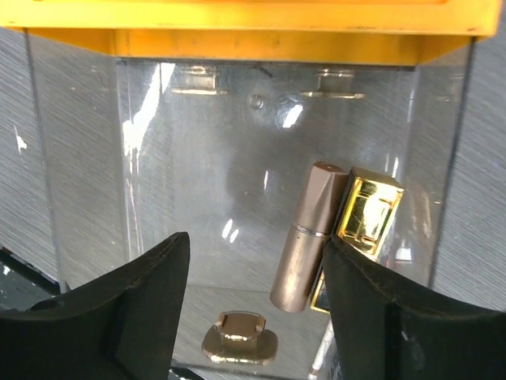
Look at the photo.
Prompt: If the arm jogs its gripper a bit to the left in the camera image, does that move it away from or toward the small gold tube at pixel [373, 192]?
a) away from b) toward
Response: a) away from

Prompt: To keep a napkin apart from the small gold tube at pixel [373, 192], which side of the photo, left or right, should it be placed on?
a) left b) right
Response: a) left

